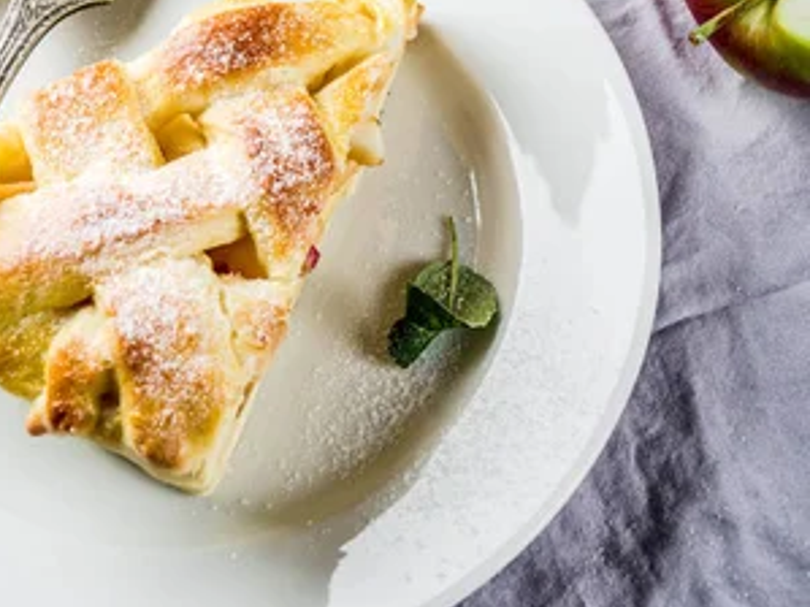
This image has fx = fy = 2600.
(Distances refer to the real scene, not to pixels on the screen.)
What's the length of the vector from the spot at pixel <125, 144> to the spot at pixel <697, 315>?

about 0.145 m

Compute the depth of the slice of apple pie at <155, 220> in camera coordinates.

about 0.556 m

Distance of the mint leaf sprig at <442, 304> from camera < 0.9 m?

yes

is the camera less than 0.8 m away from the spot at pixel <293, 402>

yes

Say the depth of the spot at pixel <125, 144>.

about 0.570 m

